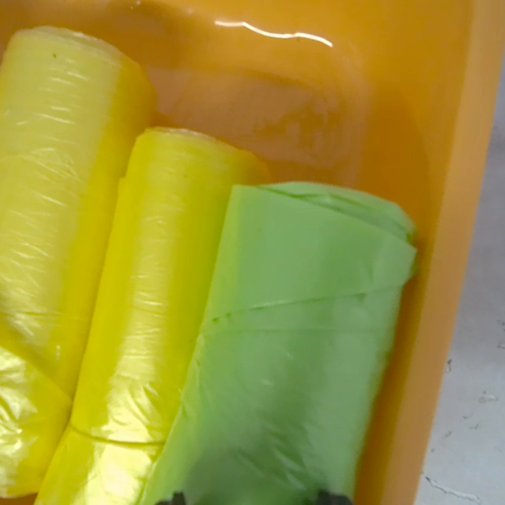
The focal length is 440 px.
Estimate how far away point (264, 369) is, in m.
0.10
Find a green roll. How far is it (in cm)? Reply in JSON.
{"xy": [317, 253], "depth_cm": 10.4}
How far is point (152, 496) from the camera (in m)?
0.11
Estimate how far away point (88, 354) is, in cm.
13.3
